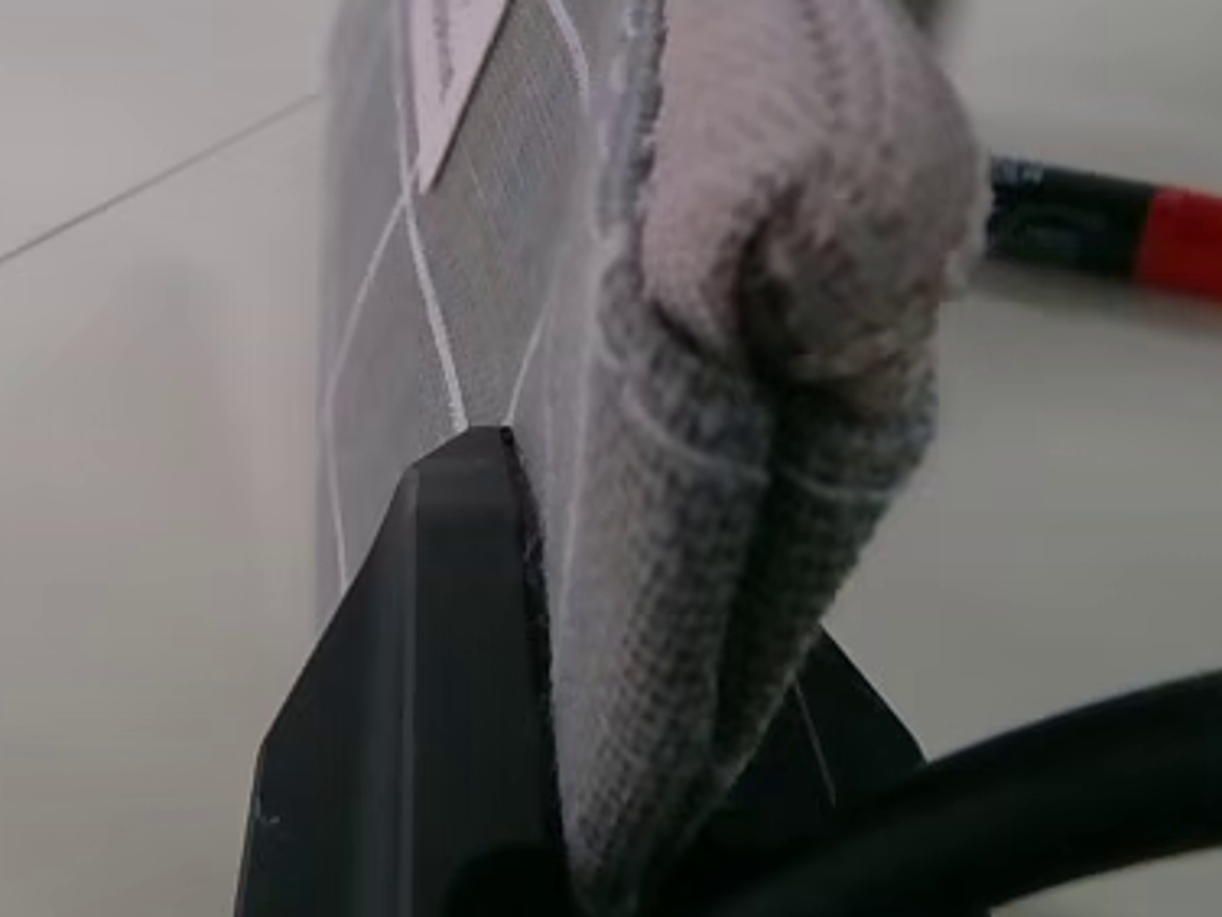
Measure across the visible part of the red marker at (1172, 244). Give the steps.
True size ~ 1.8 cm
Opposite edges: (1164, 292), (1183, 190)
Apparent size = sqrt((1183 - 1164)**2 + (292 - 190)**2) = 104 px
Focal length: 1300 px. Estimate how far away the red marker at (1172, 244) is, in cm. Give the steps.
Depth = focal length * true size / apparent size = 1300 * 1.8 / 104 = 22.5 cm
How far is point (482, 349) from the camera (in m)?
0.118
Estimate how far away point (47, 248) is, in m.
0.297
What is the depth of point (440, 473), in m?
0.079
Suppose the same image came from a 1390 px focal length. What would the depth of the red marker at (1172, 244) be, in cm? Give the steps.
Depth = focal length * true size / apparent size = 1390 * 1.8 / 104 = 24.1 cm
